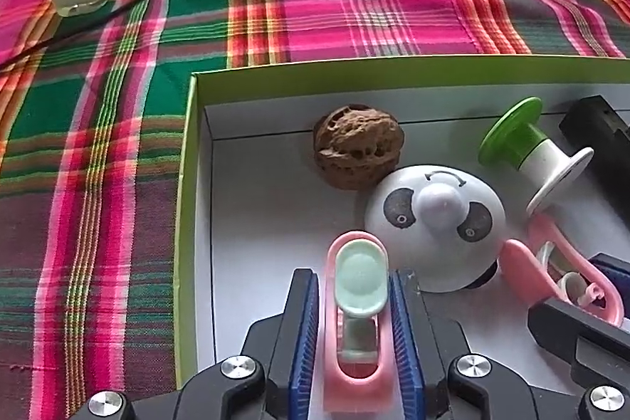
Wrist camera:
With the plaid cloth at [22, 292] as the reference, is the panda-faced white dome to its left or right in the image?
1. right
2. left
Answer: 1. right
which direction does the plaid cloth at [22, 292] need to be dragged to reach the walnut, right or left?
1. left
2. right
Answer: 2. right
On the screen, to get to the panda-faced white dome, which vertical direction does the plaid cloth at [22, 292] need to take?
1. up
2. down
Answer: 1. up
Toward the panda-faced white dome, does the walnut need to move up or down in the image?
1. down
2. up
Answer: 1. down
Is the walnut too wide to fit in the gripper, which opens to 6 cm?
1. No
2. Yes
Answer: 1. No
